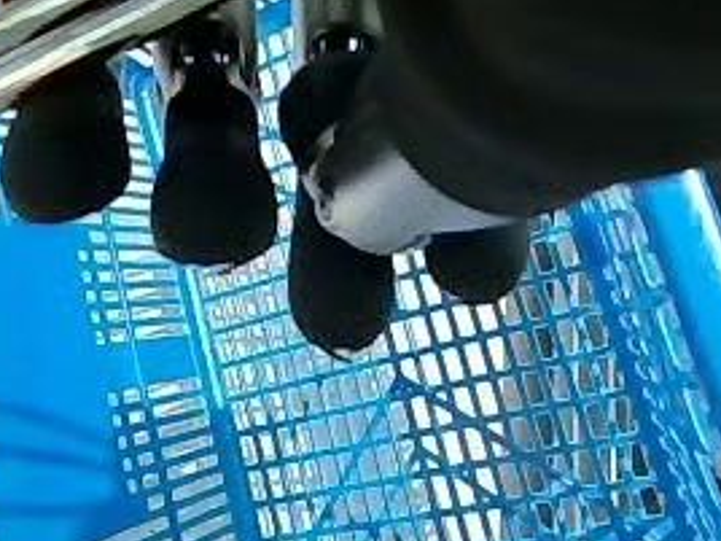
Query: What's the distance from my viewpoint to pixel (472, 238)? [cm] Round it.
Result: Maybe 13 cm.
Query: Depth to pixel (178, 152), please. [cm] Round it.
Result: Roughly 13 cm from the viewpoint.
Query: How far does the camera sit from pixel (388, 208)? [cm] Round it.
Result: I'd say 11 cm.
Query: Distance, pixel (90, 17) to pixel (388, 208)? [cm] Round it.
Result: I'd say 4 cm.
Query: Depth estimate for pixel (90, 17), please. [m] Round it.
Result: The depth is 0.10 m.
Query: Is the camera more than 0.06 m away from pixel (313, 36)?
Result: yes
